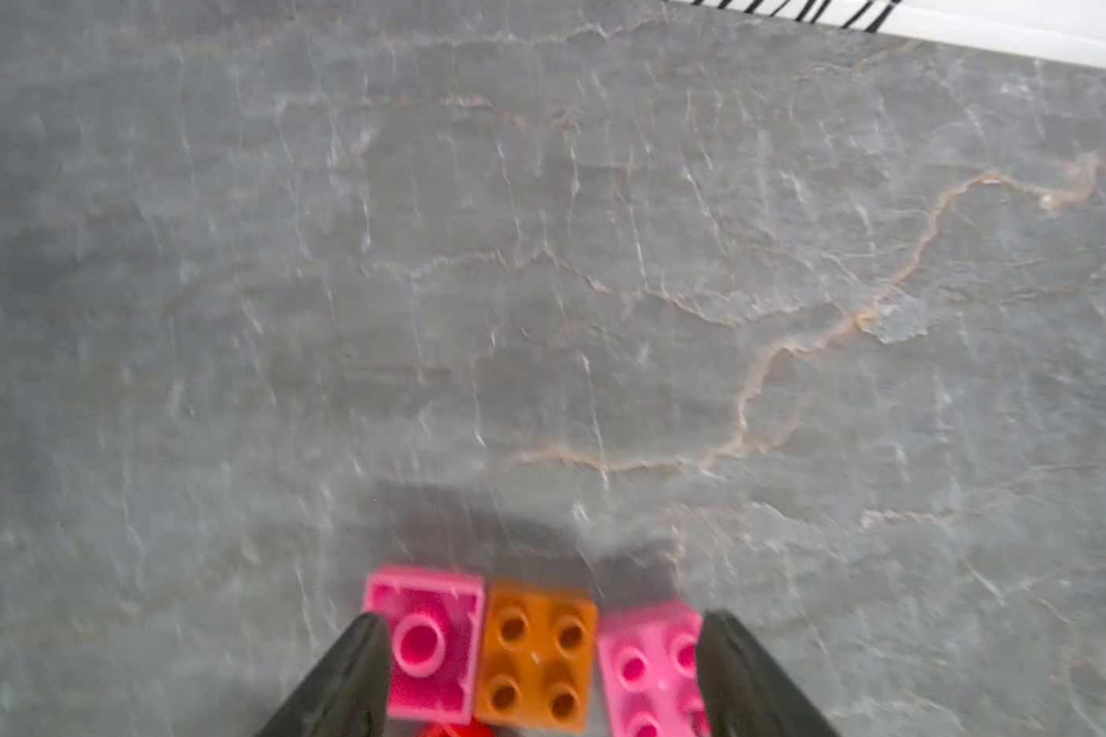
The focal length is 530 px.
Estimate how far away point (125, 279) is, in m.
0.18
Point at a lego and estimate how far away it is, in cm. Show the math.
Pixel: (534, 688)
Opposite edges: (482, 650), (593, 663)
Size in the image = √((593 - 482)² + (663 - 650)²) = 112 px
Actual size ≈ 3.2 cm
Distance = focal length · actual size / size in the image = 530 · 3.2 / 112 = 15.1 cm
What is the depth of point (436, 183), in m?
0.19
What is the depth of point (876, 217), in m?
0.20
